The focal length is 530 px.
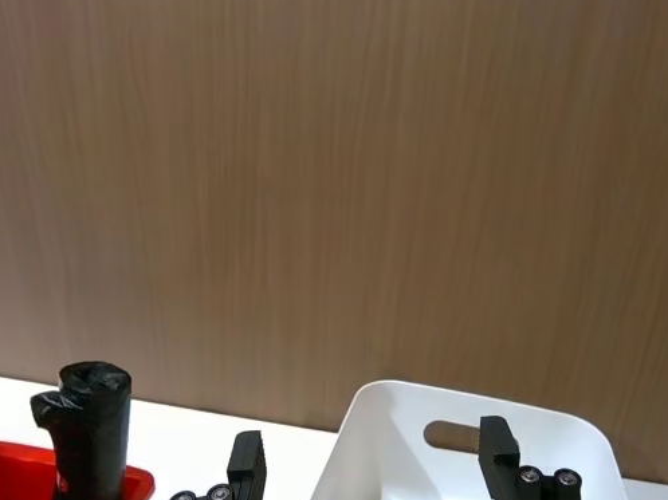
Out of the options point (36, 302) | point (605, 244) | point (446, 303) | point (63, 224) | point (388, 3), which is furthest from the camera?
point (36, 302)

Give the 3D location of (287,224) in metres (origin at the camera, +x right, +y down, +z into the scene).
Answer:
(-0.041, -0.022, 0.478)

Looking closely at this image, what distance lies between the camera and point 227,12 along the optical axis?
42.6 centimetres

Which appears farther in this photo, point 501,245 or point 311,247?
point 311,247

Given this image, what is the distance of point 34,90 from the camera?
482mm

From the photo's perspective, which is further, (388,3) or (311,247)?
(311,247)

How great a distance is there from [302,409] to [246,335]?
99 millimetres

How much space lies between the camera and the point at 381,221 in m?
0.46

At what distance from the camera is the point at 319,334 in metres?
0.51

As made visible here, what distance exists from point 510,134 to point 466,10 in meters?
0.10

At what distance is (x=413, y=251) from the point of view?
1.518 ft

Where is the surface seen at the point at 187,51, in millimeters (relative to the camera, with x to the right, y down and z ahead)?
(-119, -162, 443)

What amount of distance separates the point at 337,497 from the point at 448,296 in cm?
19.7

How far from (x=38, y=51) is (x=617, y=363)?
578 mm

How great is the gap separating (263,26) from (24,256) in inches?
13.30

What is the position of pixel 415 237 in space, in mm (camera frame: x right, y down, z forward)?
(71, -10, 458)

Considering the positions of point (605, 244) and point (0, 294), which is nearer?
point (605, 244)

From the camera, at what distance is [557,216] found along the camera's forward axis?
42.7 cm

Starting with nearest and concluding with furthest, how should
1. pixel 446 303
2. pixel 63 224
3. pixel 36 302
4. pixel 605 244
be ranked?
pixel 605 244
pixel 446 303
pixel 63 224
pixel 36 302

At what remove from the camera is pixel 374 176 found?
1.466 ft

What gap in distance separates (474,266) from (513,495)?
338mm

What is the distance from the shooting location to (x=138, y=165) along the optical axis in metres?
0.49

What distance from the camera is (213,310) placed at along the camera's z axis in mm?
524
